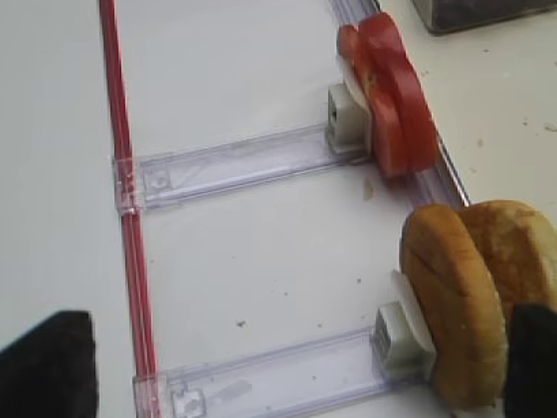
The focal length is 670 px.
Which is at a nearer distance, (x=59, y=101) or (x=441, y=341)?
(x=441, y=341)

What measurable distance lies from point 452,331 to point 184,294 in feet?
0.51

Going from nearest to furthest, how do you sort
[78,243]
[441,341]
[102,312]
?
1. [441,341]
2. [102,312]
3. [78,243]

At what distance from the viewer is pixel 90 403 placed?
0.392 ft

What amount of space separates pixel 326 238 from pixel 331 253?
0.01 metres

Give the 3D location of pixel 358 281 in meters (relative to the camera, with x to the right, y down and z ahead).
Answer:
(0.044, 0.039, 0.361)

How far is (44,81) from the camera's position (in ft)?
1.51

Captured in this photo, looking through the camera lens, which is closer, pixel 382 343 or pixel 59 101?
pixel 382 343

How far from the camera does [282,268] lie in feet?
1.21

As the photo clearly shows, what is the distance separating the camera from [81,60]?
0.47 m

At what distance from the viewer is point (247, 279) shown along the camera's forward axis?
0.37 m

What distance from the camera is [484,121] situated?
0.41 meters

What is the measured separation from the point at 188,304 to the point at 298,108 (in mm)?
149

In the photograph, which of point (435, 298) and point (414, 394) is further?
point (414, 394)

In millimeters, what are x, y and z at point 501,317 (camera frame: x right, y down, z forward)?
(86, 42, 254)

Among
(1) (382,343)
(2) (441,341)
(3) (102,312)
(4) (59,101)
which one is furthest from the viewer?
(4) (59,101)

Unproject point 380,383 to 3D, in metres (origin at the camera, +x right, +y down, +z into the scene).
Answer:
(0.050, 0.086, 0.329)

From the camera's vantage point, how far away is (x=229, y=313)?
1.167ft

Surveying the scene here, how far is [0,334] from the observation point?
36.0 centimetres

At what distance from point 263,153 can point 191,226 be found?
0.07 metres

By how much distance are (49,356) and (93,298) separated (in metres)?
0.28

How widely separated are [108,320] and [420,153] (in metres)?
0.19

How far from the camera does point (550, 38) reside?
0.44 m
